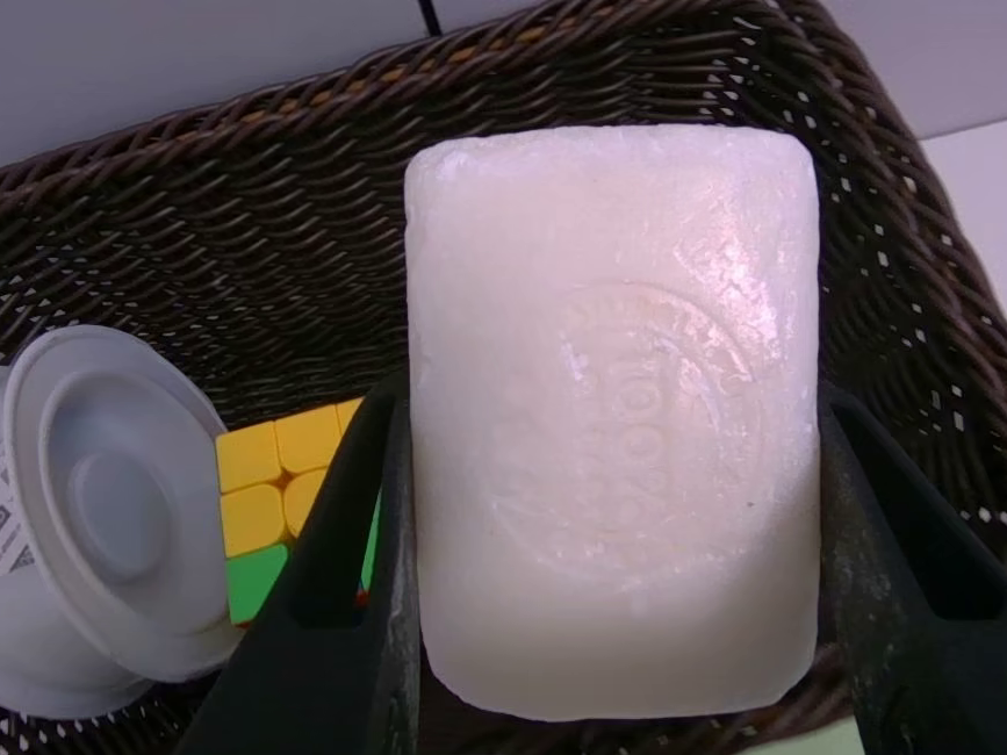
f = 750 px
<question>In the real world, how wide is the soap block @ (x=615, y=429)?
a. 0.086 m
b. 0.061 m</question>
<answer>b</answer>
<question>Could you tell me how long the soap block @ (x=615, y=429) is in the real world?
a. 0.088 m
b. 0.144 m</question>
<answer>a</answer>
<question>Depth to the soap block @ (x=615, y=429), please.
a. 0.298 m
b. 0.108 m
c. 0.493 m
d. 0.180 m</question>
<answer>b</answer>
